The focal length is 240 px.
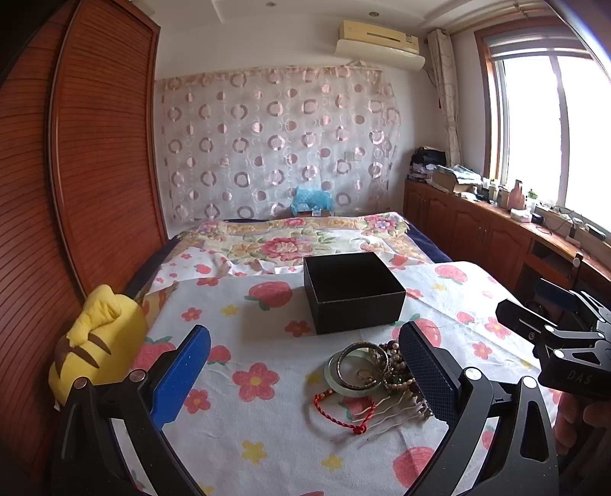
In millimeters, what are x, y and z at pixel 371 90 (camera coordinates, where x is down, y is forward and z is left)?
(-1577, 1720, -626)

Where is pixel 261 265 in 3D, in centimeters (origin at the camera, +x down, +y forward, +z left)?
(2.8, 102.0, 18.9)

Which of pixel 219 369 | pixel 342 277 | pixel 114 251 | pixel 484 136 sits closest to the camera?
pixel 219 369

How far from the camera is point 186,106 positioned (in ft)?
5.243

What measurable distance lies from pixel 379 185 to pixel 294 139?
0.920 metres

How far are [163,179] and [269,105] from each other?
3.965 ft

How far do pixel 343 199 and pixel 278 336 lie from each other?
204.5cm

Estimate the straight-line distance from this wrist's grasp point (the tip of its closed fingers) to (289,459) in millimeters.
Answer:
155

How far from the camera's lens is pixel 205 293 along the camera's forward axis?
40.0 cm

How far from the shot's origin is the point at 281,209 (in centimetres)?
219.3

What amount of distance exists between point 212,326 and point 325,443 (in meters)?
0.231

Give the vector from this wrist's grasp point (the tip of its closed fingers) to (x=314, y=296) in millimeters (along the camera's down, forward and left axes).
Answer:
(14, 178, -12)

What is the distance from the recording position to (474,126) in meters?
1.423

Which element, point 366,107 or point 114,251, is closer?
point 114,251

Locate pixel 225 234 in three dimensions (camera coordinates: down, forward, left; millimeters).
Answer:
(-149, 1346, 474)

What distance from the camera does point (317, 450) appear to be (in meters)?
0.168

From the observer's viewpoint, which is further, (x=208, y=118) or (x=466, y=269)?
(x=208, y=118)

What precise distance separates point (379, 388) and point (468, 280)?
33.8 centimetres

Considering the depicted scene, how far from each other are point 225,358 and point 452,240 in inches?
72.25

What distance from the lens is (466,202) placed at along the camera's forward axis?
4.485 feet

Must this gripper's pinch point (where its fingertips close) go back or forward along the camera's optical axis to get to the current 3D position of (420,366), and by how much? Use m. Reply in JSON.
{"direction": "back", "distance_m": 0.047}

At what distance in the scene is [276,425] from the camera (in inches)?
7.64

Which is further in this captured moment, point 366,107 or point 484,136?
point 366,107

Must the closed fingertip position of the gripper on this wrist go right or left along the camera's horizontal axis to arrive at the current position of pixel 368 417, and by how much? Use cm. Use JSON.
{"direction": "right", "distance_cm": 6.4}

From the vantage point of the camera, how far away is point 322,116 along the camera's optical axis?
183.2cm

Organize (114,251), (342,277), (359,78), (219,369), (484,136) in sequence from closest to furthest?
(219,369), (342,277), (114,251), (484,136), (359,78)

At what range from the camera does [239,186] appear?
2.029 m
